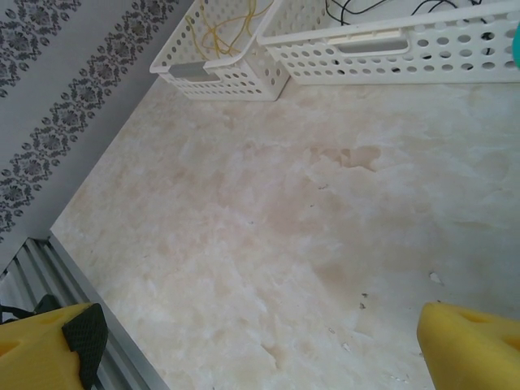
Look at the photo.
**Question:** how far is the hand from the white basket seen at x=447, y=45 at the finger tips
**Answer:** That's about 0.261 metres.

